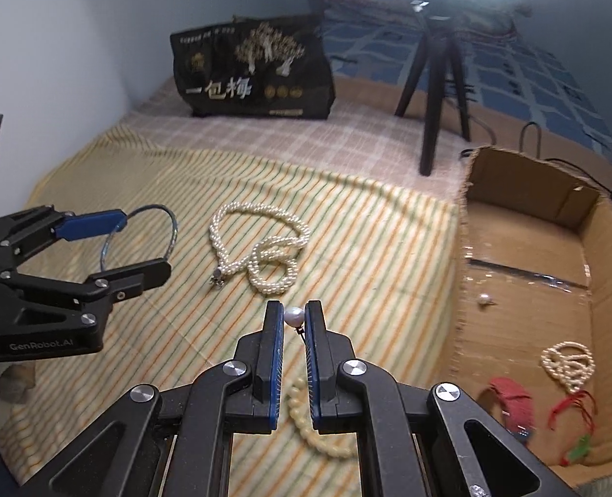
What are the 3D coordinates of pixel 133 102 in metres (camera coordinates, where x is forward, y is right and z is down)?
(0.486, -0.349, -0.294)

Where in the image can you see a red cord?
(574,411)

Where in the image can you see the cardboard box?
(457, 260)

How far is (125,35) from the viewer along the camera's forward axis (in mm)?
391

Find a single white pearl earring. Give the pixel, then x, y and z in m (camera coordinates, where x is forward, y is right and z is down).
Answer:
[293,316], at (0.122, -0.005, 0.028)

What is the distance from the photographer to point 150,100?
0.50 metres

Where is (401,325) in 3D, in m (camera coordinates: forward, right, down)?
(0.209, 0.070, 0.057)

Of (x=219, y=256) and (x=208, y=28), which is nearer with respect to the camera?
(x=219, y=256)

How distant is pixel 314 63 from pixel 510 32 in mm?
848

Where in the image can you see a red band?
(513,401)

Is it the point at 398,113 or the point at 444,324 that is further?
the point at 398,113

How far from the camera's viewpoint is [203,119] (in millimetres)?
417

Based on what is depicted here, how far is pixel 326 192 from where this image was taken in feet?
0.96

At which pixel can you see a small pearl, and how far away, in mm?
(484, 299), 208 mm

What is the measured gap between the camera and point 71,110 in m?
0.37

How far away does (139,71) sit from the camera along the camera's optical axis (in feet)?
1.52

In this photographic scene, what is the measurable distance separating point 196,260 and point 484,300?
0.25 m

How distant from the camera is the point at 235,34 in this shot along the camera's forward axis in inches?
12.54

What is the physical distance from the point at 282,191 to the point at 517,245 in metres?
0.24

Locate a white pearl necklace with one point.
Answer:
(259, 250)

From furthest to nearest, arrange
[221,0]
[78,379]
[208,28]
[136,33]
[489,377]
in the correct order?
[221,0]
[136,33]
[208,28]
[78,379]
[489,377]

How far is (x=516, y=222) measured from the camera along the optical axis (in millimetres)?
245

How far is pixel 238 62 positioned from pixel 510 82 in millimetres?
626
